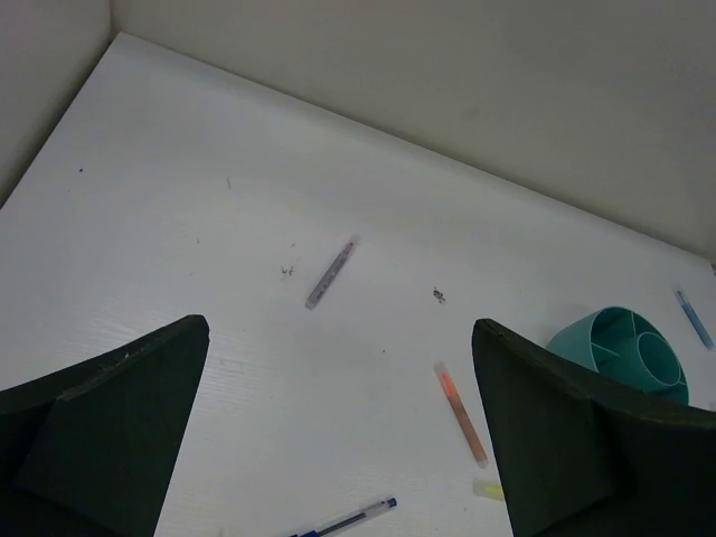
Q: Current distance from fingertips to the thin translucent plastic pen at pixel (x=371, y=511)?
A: 33.5 centimetres
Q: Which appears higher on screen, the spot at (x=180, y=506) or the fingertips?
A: the fingertips
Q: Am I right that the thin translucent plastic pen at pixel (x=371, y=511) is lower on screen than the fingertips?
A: yes
